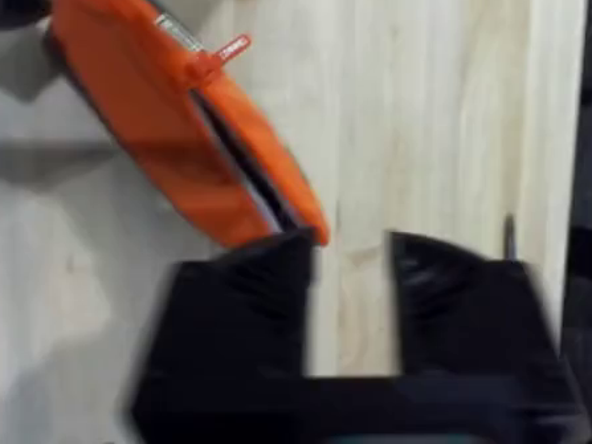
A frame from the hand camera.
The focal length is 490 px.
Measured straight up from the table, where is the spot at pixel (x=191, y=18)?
~0.0 centimetres

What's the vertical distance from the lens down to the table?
~38.2 centimetres

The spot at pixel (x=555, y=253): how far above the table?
~0.0 centimetres

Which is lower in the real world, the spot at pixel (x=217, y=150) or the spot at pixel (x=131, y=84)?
the spot at pixel (x=131, y=84)

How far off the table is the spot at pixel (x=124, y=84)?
~6.3 centimetres

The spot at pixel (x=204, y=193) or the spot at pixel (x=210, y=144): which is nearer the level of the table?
the spot at pixel (x=204, y=193)

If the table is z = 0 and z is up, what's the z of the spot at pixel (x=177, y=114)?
~8.6 centimetres

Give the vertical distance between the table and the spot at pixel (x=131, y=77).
~7.0 centimetres

